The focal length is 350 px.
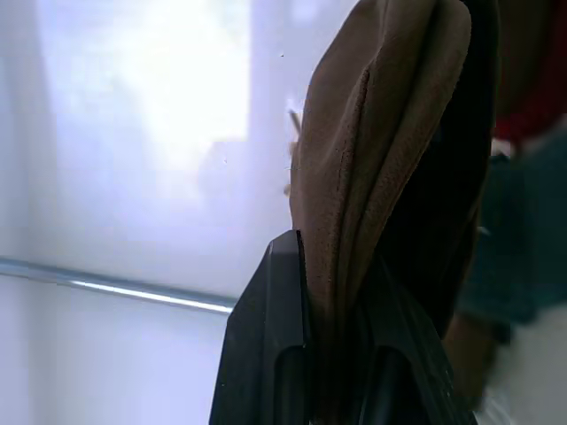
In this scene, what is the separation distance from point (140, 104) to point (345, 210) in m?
0.858

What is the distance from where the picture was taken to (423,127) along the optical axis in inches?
2.70

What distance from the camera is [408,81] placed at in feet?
0.230

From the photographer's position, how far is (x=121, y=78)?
80.1 cm

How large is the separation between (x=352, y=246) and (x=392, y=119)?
27 millimetres

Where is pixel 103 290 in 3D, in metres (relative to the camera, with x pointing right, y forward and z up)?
(-0.497, 0.953, -0.212)

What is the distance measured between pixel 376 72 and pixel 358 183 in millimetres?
23

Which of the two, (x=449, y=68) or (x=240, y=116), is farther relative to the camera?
(x=240, y=116)

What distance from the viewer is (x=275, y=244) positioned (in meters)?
0.083

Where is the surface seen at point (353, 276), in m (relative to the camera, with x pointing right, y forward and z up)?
(0.013, 0.067, -0.012)

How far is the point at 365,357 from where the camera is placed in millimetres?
62

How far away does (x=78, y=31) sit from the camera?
79.3 cm

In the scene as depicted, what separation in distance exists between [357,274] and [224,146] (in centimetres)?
77.0

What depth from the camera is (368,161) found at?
0.068 m

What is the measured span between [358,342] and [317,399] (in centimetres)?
1.5

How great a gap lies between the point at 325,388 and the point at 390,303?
2.1 centimetres

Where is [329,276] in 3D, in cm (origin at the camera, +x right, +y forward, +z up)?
(0.9, 6.6, -1.2)

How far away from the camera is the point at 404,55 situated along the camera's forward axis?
0.231 feet

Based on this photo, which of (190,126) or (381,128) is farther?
(190,126)

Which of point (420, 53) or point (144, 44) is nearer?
point (420, 53)

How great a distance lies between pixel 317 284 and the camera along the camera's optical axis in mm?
68
